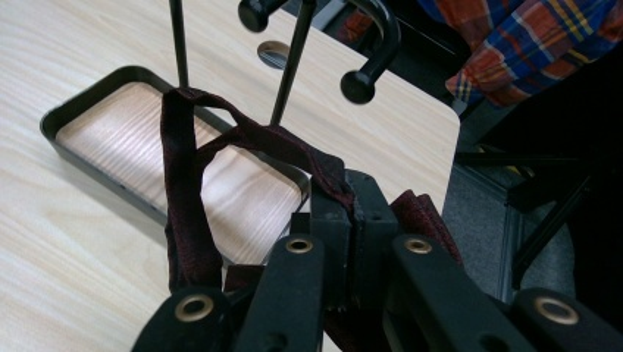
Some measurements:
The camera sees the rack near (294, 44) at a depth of 7 inches.
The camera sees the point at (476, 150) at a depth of 53 inches.
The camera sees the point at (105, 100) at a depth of 11 inches.
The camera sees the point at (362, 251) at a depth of 3 inches.
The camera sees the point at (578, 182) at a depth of 41 inches.
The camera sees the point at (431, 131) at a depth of 16 inches.
